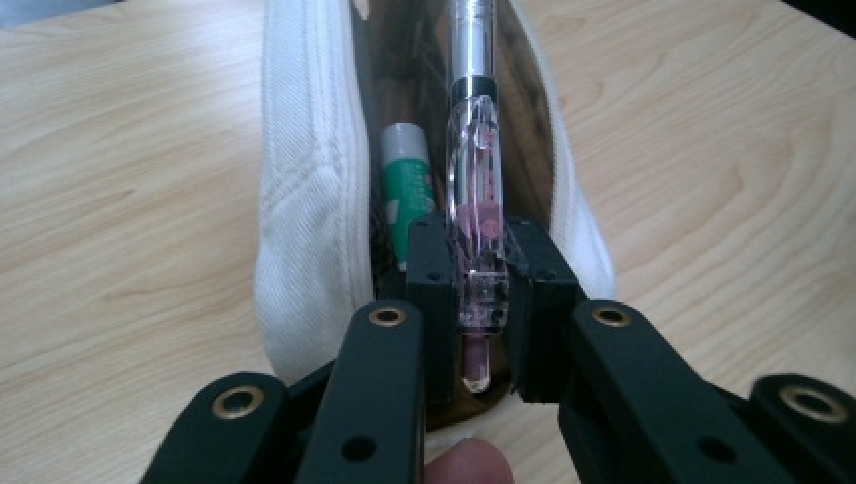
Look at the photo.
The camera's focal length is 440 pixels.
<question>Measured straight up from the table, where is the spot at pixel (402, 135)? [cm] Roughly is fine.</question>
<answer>2</answer>
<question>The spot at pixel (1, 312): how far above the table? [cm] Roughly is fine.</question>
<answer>0</answer>
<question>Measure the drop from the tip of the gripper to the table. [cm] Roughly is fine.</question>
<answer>9</answer>
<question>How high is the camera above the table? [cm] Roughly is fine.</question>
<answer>18</answer>
